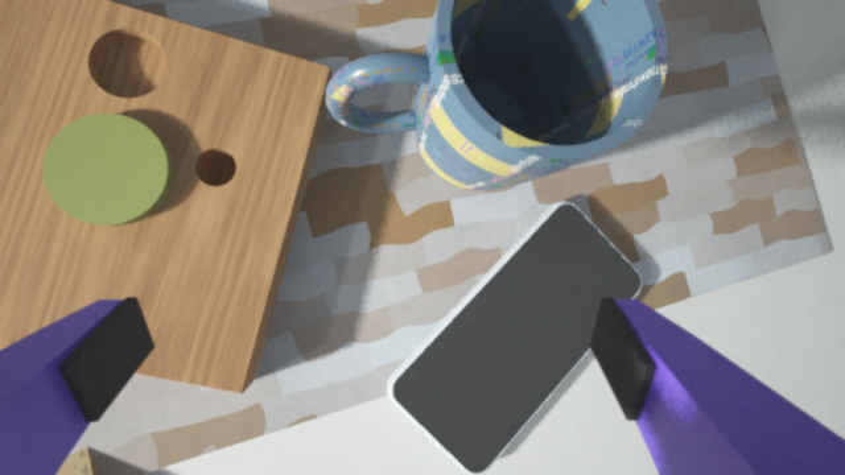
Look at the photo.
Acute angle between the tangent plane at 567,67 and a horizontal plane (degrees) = 86
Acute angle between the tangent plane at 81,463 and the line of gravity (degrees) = 66
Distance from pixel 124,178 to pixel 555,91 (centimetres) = 19
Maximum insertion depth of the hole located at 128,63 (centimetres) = 1
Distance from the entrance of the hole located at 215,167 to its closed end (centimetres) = 2
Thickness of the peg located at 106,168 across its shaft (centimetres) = 5
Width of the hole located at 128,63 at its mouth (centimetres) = 3
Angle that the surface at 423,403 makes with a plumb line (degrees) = 90
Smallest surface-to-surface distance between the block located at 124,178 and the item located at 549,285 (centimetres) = 6
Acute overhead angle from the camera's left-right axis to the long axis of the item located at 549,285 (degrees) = 45
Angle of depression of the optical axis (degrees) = 80
